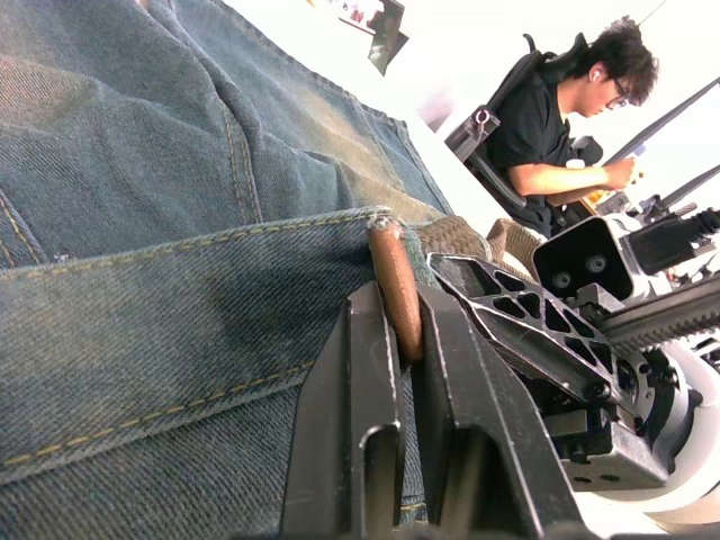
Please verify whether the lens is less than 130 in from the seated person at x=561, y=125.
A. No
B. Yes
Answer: B.
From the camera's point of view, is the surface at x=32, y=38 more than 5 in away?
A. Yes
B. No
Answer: A.
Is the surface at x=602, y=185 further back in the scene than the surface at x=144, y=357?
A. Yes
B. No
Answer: A.
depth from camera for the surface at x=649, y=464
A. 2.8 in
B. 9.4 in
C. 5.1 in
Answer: C.
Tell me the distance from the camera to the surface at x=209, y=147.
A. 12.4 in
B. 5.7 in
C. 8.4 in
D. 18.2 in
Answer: C.
